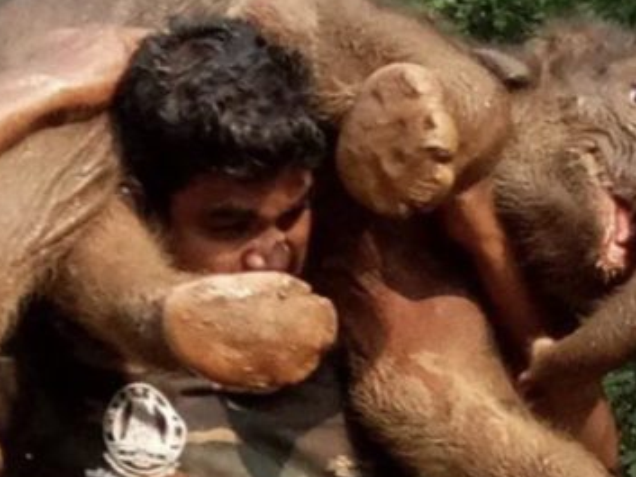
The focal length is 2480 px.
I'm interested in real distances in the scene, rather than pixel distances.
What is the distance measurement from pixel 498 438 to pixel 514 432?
0.02m

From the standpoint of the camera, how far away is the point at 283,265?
10.0 ft

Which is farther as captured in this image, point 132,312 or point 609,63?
point 609,63

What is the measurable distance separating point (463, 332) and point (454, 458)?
0.19 metres

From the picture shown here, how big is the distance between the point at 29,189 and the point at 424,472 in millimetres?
640

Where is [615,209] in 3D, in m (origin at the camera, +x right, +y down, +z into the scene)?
(0.37, -0.04, 3.13)

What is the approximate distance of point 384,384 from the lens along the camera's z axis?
10.3 feet

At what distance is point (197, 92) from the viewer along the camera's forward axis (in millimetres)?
2924

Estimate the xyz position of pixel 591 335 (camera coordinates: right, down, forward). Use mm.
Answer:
(325, 116, 2972)

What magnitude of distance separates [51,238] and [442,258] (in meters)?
0.59

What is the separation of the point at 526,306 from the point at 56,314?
2.04ft

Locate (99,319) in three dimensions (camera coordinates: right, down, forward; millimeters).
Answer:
(-255, 95, 2894)

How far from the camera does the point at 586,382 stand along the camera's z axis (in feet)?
10.2

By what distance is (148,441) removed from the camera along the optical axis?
3.02 m

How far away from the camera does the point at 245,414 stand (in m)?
3.11

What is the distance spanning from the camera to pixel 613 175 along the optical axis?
314 cm

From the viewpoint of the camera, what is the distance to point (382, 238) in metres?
3.20

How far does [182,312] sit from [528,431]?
0.58 m

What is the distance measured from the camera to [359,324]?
10.5 feet
